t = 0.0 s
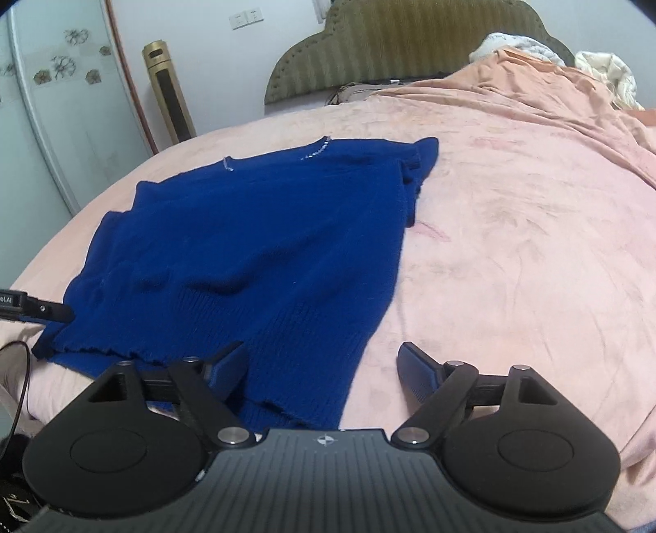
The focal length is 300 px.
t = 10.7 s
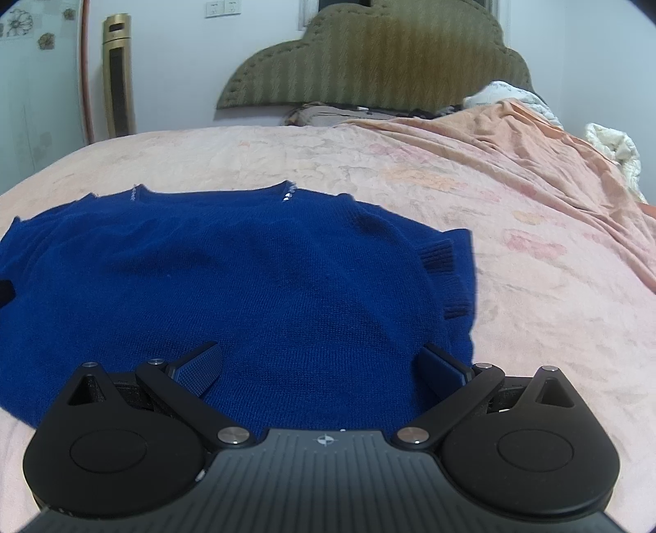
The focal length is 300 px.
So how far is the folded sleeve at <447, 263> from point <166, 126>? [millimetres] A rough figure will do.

1497

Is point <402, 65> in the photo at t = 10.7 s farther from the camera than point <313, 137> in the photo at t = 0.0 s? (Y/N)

Y.

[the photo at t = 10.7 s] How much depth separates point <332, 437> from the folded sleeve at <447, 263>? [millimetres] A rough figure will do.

130

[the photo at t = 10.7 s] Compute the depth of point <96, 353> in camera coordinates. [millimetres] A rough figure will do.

108

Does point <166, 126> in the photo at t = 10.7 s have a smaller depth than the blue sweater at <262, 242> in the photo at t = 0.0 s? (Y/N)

N.

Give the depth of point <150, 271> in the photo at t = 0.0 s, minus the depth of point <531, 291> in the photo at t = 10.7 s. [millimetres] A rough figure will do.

39

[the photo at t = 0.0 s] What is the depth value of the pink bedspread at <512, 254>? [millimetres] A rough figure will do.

177

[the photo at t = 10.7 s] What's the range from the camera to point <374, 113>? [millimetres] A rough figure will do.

1223

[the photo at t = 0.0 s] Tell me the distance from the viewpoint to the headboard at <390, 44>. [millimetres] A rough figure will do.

1203

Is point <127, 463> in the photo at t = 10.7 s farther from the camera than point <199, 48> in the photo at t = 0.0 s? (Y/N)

N.

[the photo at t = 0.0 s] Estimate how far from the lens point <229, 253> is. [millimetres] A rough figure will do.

227

